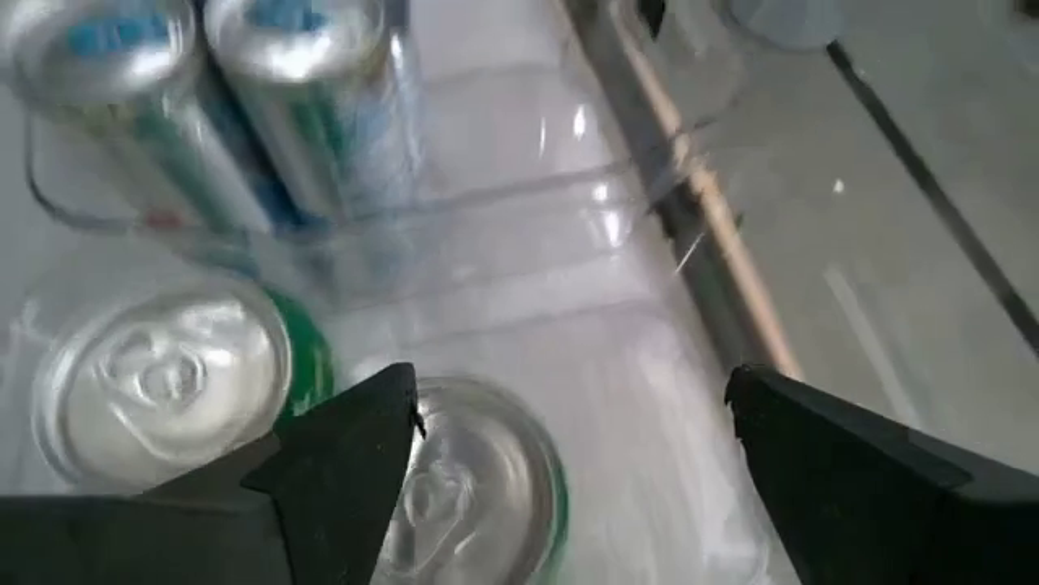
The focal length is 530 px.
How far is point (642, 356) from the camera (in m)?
0.278
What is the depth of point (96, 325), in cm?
12.8
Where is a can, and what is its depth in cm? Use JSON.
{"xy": [301, 49], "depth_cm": 15.9}
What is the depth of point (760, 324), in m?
0.279
